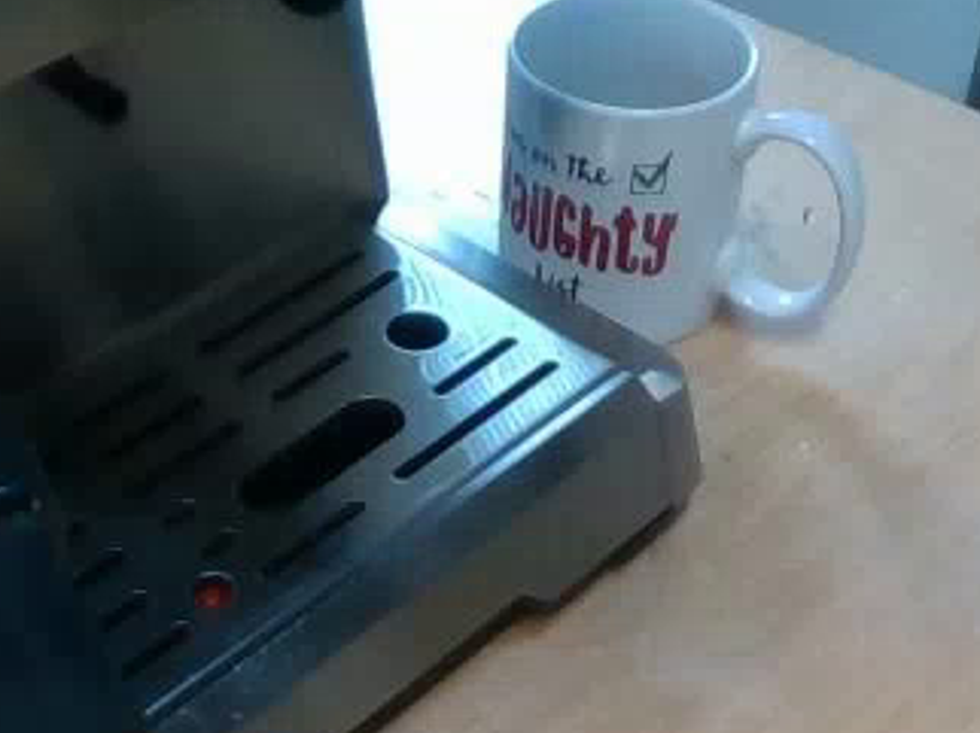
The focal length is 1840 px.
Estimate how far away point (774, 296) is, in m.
0.630
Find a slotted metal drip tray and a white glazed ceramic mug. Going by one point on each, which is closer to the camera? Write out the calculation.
Slotted metal drip tray: at (257, 448), depth: about 49.7 cm
White glazed ceramic mug: at (637, 129), depth: about 55.6 cm
Depths: 49.7 < 55.6
Closer to the camera: slotted metal drip tray
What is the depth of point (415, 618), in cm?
46.8
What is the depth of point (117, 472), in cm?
49.0
